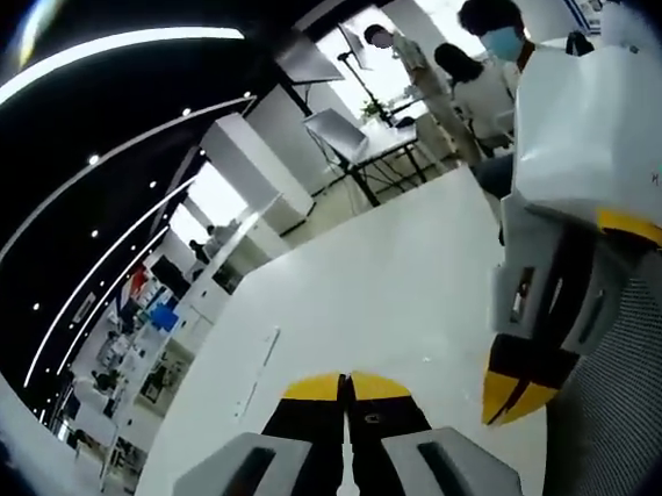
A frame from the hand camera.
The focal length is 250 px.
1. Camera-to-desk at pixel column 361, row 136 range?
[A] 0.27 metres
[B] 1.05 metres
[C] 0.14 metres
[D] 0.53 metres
B
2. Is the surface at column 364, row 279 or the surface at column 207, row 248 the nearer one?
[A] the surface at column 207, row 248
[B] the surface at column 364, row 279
B
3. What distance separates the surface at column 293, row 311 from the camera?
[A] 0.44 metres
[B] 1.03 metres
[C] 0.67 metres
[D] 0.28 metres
C
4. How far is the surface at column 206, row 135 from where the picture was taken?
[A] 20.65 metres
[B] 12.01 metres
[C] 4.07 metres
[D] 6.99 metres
C
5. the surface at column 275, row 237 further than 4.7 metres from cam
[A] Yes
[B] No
B
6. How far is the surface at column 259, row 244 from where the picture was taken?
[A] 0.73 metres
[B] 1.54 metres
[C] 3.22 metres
C
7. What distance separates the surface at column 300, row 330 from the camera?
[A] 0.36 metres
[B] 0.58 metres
B
